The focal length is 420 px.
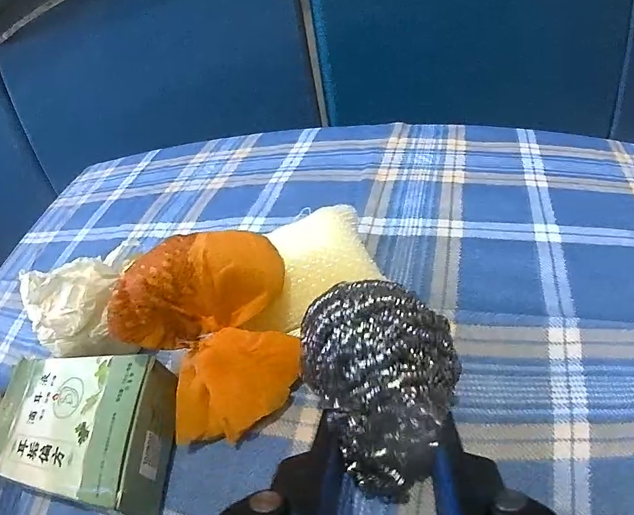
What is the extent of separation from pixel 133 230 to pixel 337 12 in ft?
1.08

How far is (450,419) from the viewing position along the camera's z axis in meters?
0.10

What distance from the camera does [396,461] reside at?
0.09 m

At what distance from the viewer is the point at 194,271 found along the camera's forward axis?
125 mm

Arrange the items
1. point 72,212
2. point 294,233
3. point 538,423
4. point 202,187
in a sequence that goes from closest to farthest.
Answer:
1. point 538,423
2. point 294,233
3. point 202,187
4. point 72,212

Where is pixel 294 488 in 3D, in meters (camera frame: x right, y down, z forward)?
(-0.006, 0.049, 0.079)

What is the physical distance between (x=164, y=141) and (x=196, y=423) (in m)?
0.44

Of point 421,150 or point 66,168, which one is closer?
point 421,150

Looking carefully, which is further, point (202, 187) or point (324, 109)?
point (324, 109)

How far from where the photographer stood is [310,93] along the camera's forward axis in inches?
18.84

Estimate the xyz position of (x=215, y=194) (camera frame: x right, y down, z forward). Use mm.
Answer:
(-66, -41, 262)

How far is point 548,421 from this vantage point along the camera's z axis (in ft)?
0.36

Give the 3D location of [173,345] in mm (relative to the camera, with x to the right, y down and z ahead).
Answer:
(-50, 28, 135)

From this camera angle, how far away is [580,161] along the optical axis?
0.22m

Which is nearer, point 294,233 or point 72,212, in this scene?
point 294,233

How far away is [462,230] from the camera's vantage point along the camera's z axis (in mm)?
188

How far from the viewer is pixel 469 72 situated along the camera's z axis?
0.47 m

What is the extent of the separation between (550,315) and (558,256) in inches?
1.42

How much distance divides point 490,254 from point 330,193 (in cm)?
9.8

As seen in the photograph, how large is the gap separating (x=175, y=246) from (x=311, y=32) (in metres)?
0.40

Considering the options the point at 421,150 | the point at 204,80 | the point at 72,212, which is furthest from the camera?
the point at 204,80

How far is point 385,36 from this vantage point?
1.437ft

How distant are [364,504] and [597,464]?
0.07 m
